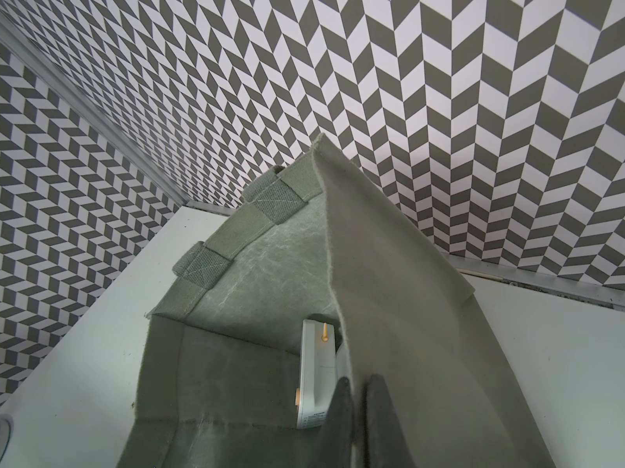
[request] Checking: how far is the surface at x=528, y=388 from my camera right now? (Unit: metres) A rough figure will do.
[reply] ~0.28 metres
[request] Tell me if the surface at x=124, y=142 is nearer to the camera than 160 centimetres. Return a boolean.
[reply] True
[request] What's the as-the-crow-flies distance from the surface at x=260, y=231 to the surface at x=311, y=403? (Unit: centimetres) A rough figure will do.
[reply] ~16 centimetres
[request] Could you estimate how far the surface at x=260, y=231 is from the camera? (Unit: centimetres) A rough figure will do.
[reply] ~22 centimetres
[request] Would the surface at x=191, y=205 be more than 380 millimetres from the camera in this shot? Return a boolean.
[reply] True
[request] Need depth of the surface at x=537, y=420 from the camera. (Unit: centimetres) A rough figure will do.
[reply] ~26 centimetres
